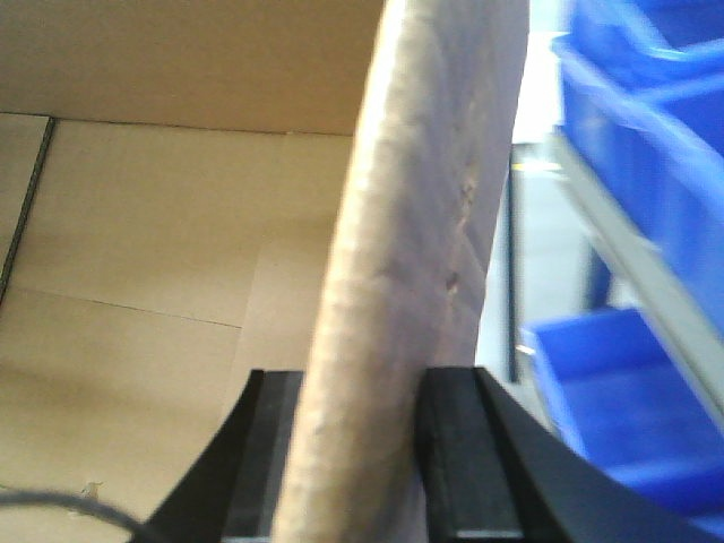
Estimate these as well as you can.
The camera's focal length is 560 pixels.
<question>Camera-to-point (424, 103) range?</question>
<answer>9 cm</answer>
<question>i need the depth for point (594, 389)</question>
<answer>104 cm</answer>
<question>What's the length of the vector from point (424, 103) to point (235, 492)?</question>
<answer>6 cm</answer>
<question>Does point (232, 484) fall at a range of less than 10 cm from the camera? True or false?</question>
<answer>true</answer>
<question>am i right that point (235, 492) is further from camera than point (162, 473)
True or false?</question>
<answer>false</answer>
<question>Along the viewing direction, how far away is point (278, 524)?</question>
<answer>7 cm</answer>
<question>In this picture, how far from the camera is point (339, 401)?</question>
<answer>7 cm</answer>
